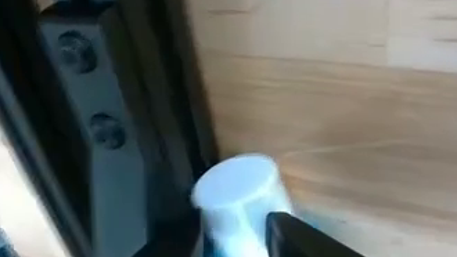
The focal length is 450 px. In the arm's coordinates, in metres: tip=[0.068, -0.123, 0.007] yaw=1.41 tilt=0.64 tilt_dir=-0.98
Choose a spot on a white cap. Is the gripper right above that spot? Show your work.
White cap: at (236, 189)
Spot straight below the gripper: (236, 227)
Error right in the picture ≈ -0.002 m
Error up in the picture ≈ 0.009 m
Picture right, in the arm's axes = (cos(yaw), sin(yaw)) = (cos(1.41), sin(1.41)) = (0.160, 0.987)
Picture up, in the arm's axes = (-sin(yaw), cos(yaw)) = (-0.987, 0.160)
Move = error right × picture right + error up × picture up = -0.002 × (0.160, 0.987) + 0.009 × (-0.987, 0.160) = (-0.009, -0.001) m
New position = tip + move = (0.068, -0.123) + (-0.009, -0.001) = (0.059, -0.124) m
Length of the move = √((-0.009)² + (-0.001)²) = 0.009 m
Lined up (within 0.02 m)? 0.009 < 0.02, so yes
